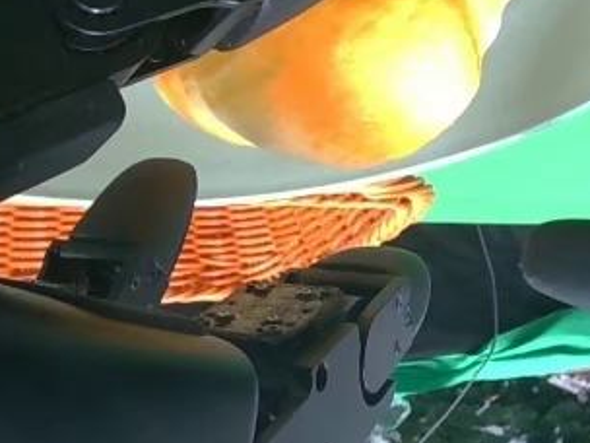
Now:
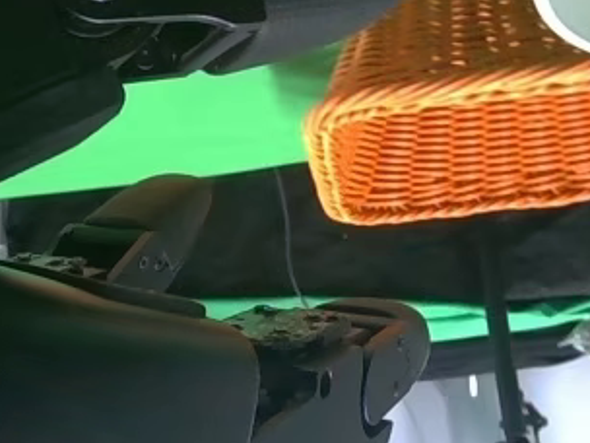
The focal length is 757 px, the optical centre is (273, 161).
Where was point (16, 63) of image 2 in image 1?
on the gripper
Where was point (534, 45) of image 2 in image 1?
out of view
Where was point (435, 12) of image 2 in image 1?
out of view
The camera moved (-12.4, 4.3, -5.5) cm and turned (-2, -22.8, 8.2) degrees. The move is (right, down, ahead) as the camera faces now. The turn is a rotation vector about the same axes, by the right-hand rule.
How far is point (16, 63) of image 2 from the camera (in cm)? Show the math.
Match in image 1: it moves with the camera, so can't triangulate
Depth ≈ 7.5 cm
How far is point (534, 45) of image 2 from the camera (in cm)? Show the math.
Match in image 1: out of view, so can't triangulate
Depth ≈ 30.6 cm
